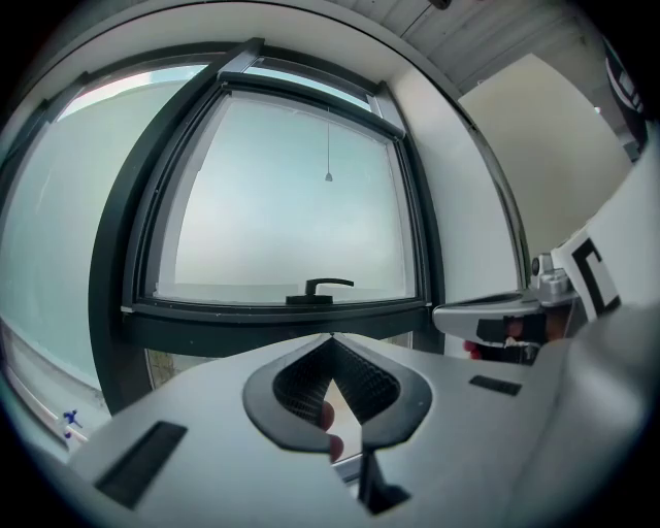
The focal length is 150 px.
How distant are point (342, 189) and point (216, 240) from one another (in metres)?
0.420

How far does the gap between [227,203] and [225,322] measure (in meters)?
0.290

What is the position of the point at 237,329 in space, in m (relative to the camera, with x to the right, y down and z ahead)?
(-0.185, 0.135, 0.270)

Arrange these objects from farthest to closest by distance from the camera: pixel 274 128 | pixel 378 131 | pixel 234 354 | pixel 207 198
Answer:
pixel 378 131 > pixel 274 128 > pixel 207 198 > pixel 234 354

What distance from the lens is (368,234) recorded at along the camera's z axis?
0.523 m

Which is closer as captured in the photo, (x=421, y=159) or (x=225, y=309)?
(x=225, y=309)

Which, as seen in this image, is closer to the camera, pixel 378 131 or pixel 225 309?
pixel 225 309

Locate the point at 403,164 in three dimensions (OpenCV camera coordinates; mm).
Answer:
(323, -432, 584)

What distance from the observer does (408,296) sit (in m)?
0.514

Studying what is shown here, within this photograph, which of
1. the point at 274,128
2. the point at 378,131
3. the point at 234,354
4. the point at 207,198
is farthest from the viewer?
the point at 378,131

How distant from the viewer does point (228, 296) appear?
1.048 feet

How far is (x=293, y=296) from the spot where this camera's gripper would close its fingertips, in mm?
264

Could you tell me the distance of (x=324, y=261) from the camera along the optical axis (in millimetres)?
436

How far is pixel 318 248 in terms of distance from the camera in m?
0.435

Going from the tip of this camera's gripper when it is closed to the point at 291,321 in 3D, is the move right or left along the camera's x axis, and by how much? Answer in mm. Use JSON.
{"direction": "left", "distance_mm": 92}

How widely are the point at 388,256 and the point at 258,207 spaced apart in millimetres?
452

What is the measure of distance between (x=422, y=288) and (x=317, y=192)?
477 mm

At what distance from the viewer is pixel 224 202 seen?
0.343m

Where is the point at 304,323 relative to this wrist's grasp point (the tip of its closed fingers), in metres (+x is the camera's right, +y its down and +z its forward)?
(-0.066, 0.084, 0.222)

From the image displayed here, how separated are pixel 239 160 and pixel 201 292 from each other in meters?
0.380

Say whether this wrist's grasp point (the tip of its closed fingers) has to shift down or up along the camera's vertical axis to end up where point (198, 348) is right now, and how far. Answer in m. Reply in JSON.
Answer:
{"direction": "down", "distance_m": 0.118}

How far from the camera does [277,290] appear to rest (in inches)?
14.55

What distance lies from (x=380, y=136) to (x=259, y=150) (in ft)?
1.889

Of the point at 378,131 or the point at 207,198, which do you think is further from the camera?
the point at 378,131

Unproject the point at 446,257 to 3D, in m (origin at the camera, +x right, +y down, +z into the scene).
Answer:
(0.419, -0.017, 0.489)

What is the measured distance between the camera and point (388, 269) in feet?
1.754

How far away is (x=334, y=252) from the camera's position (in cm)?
45.5
